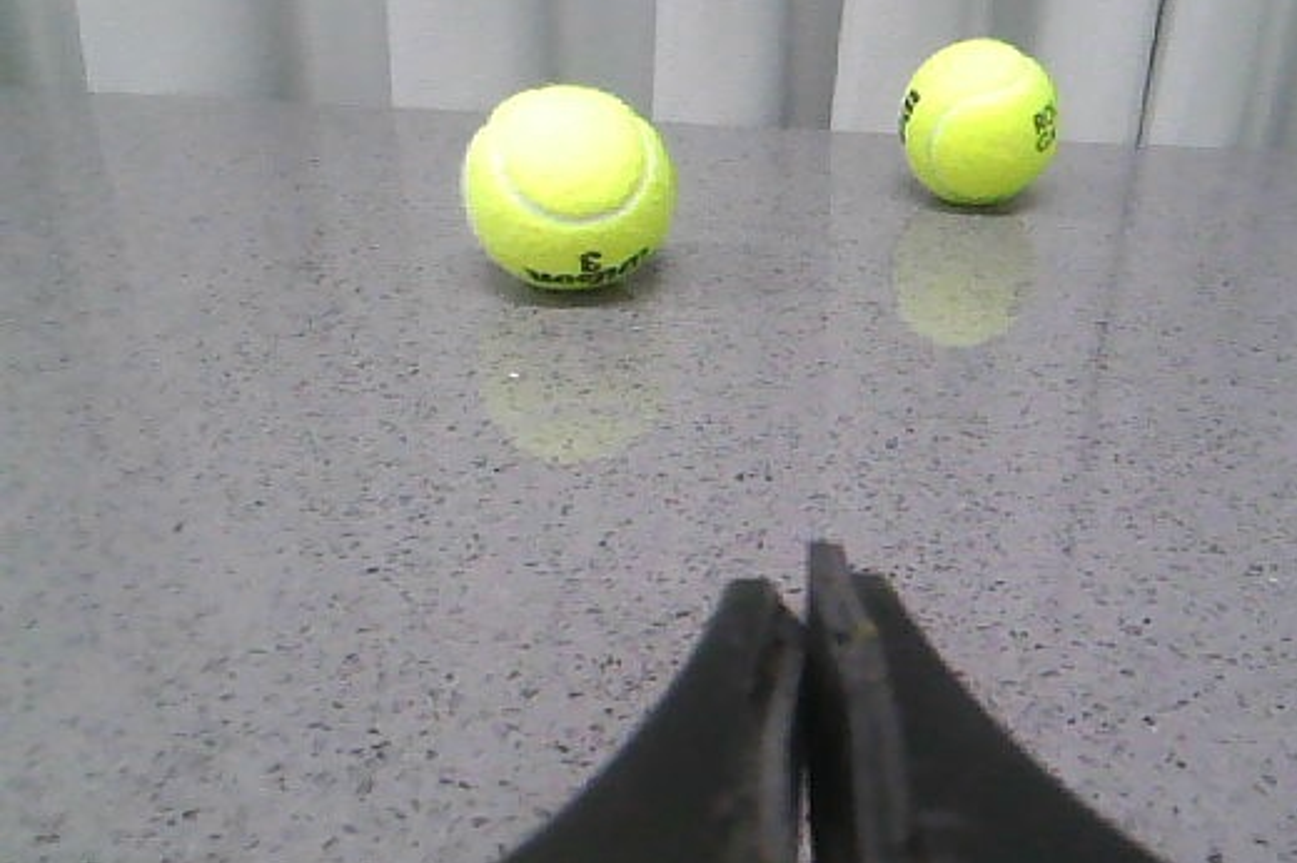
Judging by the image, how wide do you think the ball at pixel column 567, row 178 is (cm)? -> 6.7 cm
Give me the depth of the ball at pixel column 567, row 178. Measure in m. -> 0.374 m
